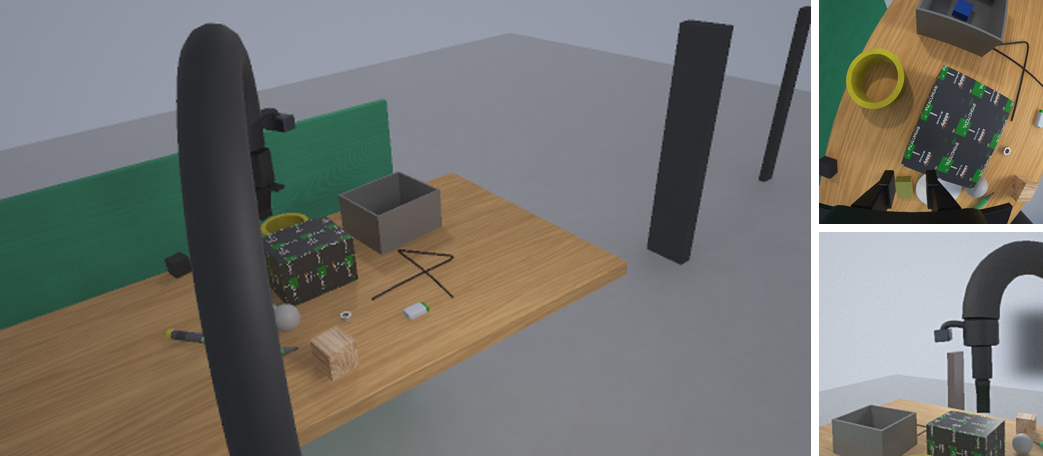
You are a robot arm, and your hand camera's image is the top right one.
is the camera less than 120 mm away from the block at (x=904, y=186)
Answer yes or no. no
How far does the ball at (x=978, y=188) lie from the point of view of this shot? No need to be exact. 24 cm
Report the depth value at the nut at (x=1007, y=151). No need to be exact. 28 cm
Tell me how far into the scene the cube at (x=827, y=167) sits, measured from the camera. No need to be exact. 22 cm
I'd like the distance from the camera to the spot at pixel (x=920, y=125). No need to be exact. 18 cm
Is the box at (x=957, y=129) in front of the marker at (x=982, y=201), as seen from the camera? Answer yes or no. yes
